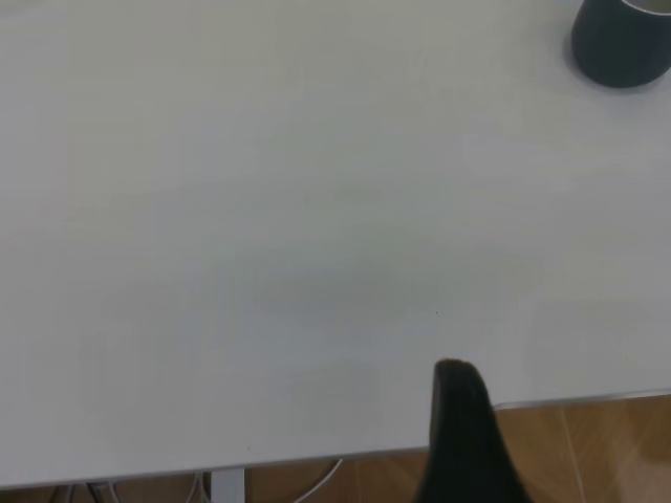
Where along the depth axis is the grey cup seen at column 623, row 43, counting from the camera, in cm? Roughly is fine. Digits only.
52
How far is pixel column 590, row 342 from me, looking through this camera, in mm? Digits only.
481
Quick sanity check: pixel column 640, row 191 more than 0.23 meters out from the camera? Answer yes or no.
Yes.
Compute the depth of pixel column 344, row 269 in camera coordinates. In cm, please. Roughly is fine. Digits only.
51
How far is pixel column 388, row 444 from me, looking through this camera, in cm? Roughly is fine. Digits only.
45
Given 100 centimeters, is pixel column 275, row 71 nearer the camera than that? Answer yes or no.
Yes.
